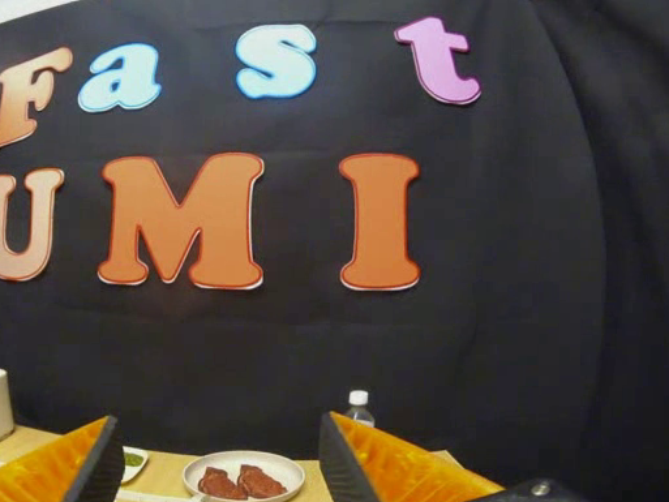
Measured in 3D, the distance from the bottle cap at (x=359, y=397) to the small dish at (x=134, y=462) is 15.9 inches.
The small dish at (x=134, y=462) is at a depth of 23.3 inches.
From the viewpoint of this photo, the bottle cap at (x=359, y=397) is 24.1 inches away.
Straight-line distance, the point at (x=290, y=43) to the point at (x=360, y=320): 27.6 inches.
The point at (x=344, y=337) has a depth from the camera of 30.6 inches.
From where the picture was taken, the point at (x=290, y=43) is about 34.3 inches away.
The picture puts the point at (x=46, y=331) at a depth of 29.4 inches.
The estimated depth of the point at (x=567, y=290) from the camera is 31.8 inches.
